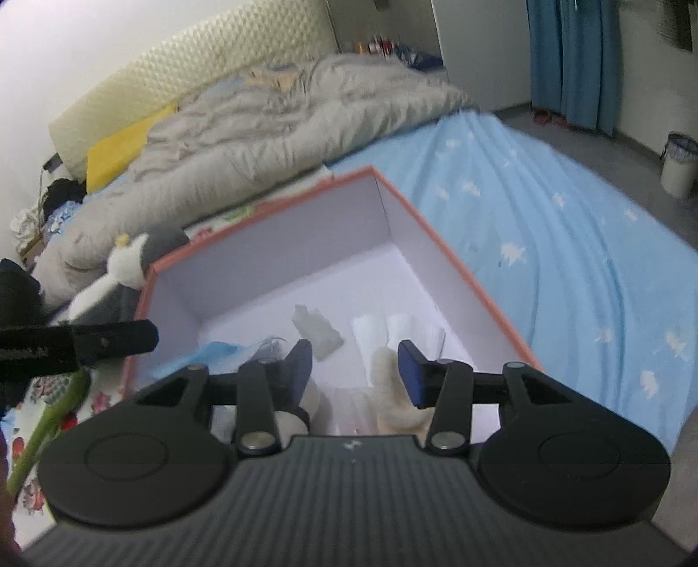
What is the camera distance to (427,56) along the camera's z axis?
4.860ft

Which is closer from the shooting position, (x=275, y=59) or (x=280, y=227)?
(x=280, y=227)

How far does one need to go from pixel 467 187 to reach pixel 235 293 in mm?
384

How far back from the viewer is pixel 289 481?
45 millimetres

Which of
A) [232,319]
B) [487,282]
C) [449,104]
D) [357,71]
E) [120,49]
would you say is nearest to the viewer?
[487,282]

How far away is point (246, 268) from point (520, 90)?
2173mm

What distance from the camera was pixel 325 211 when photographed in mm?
385

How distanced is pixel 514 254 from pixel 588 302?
4.51 inches

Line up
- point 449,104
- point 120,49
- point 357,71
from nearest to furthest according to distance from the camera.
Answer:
point 449,104
point 357,71
point 120,49

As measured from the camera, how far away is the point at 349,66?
93.8cm

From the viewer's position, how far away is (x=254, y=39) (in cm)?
140.1

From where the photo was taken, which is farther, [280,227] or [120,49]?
[120,49]

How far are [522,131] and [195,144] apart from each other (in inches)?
70.89

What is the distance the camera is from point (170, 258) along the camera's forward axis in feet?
1.178

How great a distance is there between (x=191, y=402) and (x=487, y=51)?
2.091m

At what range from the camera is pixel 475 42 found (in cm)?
141.3

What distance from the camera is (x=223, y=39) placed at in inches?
52.91

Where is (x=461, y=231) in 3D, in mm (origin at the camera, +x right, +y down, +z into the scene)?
(145, -51, 419)

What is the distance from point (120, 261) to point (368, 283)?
38.4 centimetres

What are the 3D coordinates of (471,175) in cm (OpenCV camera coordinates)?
(19.8, -15.9, 50.7)

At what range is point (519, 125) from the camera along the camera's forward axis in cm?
173.7

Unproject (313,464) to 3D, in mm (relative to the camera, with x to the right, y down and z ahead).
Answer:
(-7, 35, 50)

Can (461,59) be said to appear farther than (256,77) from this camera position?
Yes
